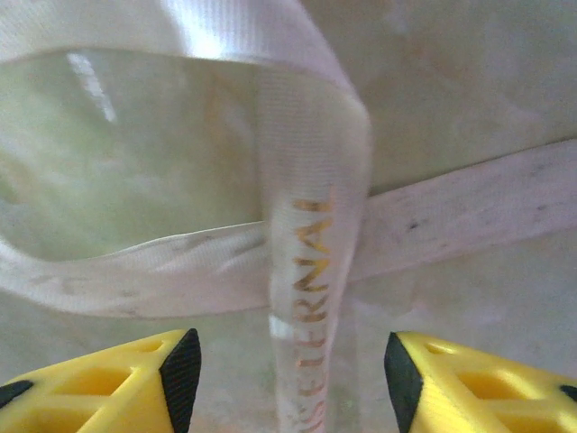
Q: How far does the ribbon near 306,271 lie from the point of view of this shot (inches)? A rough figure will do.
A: 4in.
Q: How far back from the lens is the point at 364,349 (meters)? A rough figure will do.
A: 0.12m.
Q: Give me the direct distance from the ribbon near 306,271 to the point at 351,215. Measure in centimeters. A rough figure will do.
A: 2cm.
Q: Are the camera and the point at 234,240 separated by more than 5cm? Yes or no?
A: Yes.
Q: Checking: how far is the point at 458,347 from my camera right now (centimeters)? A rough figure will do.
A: 8cm.
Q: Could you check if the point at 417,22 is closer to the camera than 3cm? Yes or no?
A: No.
